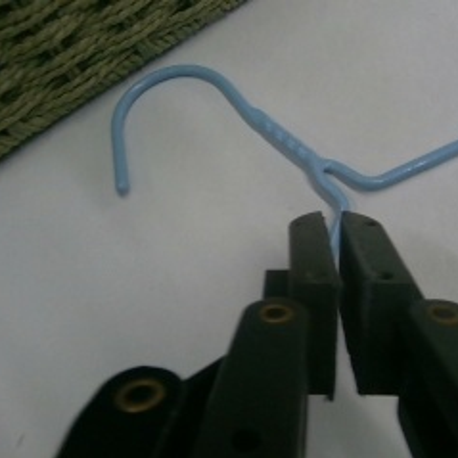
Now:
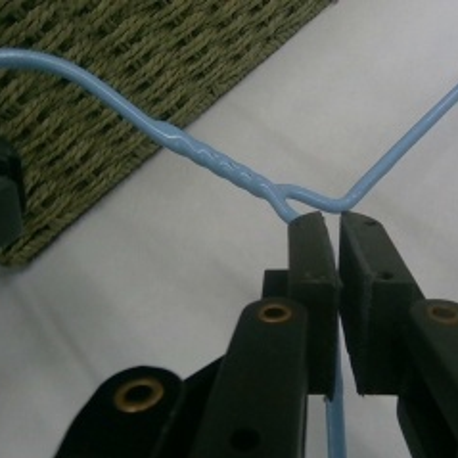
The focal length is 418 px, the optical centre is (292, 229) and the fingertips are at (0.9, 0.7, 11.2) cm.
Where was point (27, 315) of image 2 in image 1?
out of view
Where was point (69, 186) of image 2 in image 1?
[43, 82]
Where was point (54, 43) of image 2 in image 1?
out of view
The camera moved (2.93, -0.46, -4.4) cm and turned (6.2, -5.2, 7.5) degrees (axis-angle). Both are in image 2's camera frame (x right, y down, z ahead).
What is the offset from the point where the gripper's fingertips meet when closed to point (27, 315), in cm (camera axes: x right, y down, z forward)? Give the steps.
Same point in image 1: out of view, so can't triangulate
Depth ≈ 20.0 cm
Right of the camera = (x - centre x) · depth / focal length = (27 - 292) · 20.0 / 418 = -12.7 cm
Down from the camera = (y - centre y) · depth / focal length = (315 - 229) · 20.0 / 418 = 4.1 cm
Offset = (right, down, depth) - fingertips = (-12.7, 4.1, 20.0) - (0.9, 0.7, 11.2) = (-13.6, 3.4, 8.8) cm
Would closing now pinch that exact spot? no
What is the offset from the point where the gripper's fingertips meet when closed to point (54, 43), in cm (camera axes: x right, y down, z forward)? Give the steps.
Same point in image 1: out of view, so can't triangulate
Depth ≈ 17.1 cm
Right of the camera = (x - centre x) · depth / focal length = (54 - 292) · 17.1 / 418 = -9.7 cm
Down from the camera = (y - centre y) · depth / focal length = (43 - 229) · 17.1 / 418 = -7.6 cm
Offset = (right, down, depth) - fingertips = (-9.7, -7.6, 17.1) - (0.9, 0.7, 11.2) = (-10.6, -8.3, 5.9) cm
Would closing now pinch that exact spot? no
